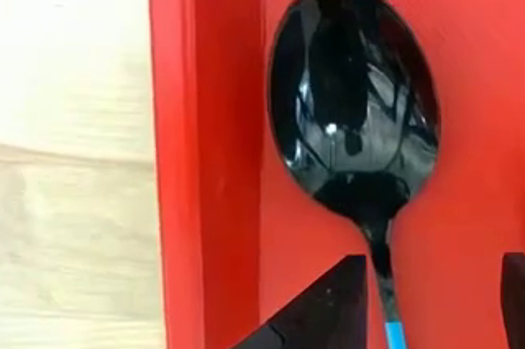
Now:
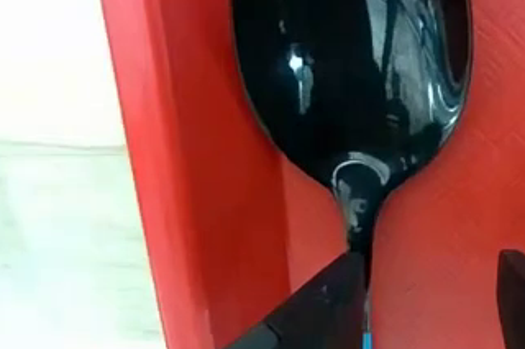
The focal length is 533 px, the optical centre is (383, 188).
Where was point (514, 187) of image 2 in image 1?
[430, 215]
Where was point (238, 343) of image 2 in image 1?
on the gripper
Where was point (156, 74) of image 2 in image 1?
[188, 120]
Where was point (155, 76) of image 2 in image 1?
[186, 121]
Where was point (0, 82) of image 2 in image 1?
[33, 104]
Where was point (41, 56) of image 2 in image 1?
[73, 87]
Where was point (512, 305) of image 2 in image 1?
on the gripper
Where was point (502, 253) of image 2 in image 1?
on the gripper
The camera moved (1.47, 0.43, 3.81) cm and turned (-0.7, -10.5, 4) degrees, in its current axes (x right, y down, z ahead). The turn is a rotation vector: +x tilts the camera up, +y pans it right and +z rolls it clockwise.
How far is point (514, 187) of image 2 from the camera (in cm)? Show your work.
Match in image 1: (430, 215)
Lens distortion: small
With the camera's turn undone = (430, 215) rotated by (0.7, 10.5, -4) degrees = (533, 202)
Disparity in x = 533 - 514 = 19 px
Pixels from centre = 533 - 383 = 150 px
Depth = (focal length · move right - pixels from centre · move ahead) / disparity = (533 · 1.47 - 150 · 3.81) / 19 = (783.51 - 571.5) / 19 = 212.01 / 19 = 11.2 cm
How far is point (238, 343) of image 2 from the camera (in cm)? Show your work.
Match in image 1: it moves with the camera, so can't triangulate
Estimated depth ≈ 6.8 cm
